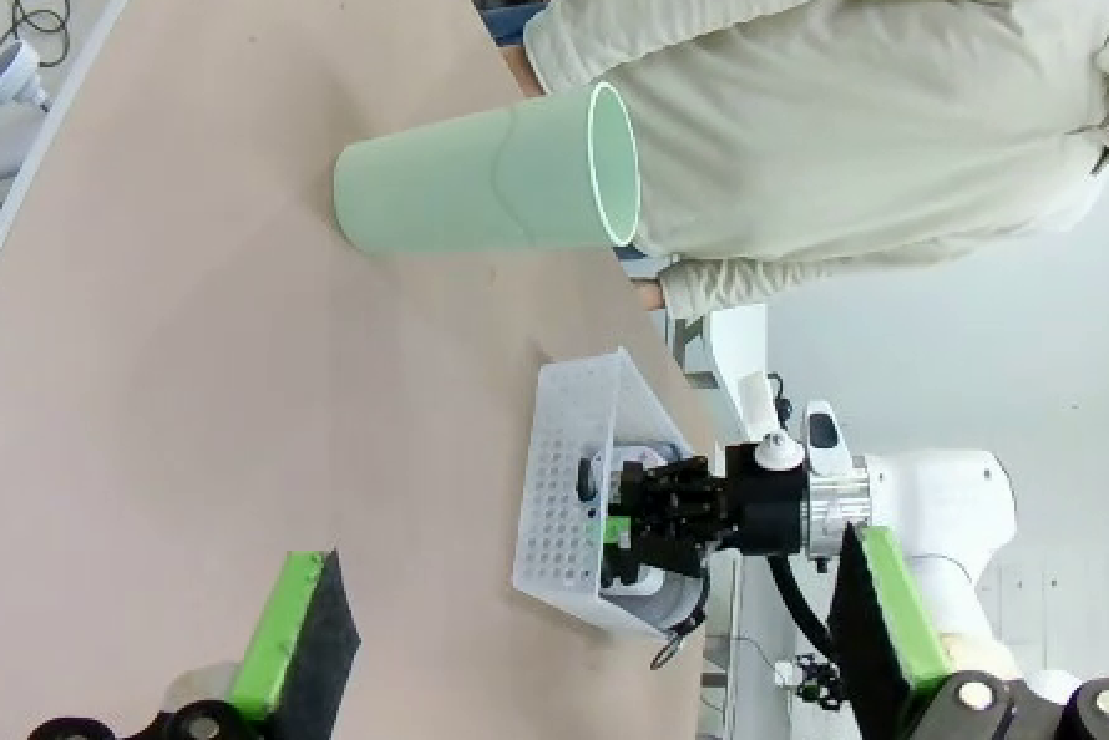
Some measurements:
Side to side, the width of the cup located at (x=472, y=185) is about 7 cm.
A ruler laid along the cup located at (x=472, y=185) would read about 17 cm.
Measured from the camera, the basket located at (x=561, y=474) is 71 cm away.
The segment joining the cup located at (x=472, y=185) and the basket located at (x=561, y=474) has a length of 32 cm.
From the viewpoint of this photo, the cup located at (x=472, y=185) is 46 cm away.
